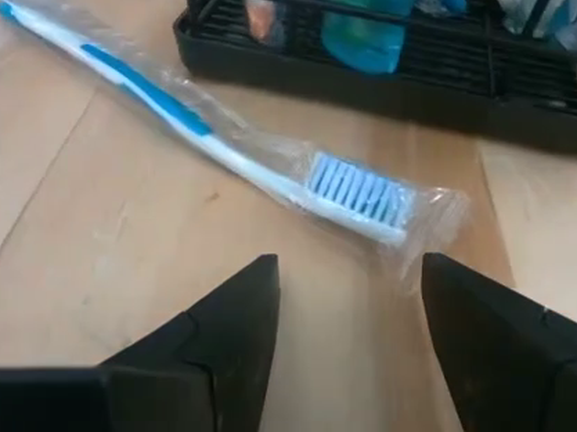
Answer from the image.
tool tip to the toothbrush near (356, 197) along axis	2 cm.
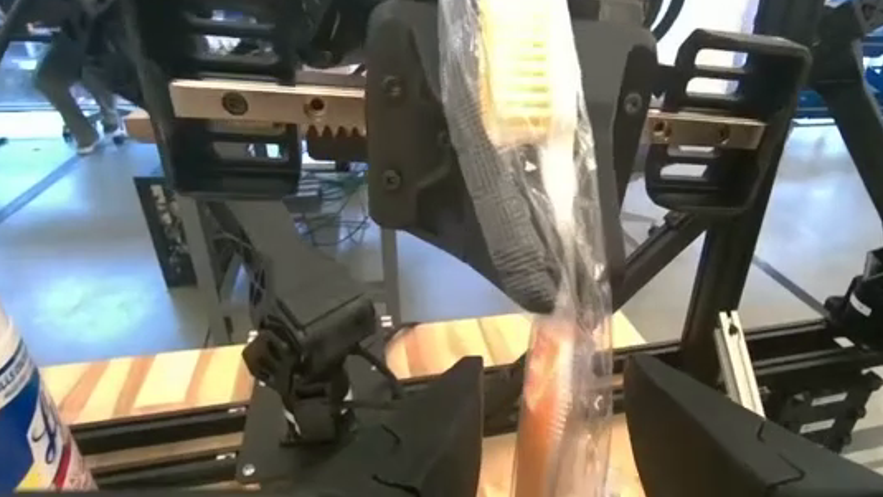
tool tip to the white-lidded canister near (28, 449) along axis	15 cm.
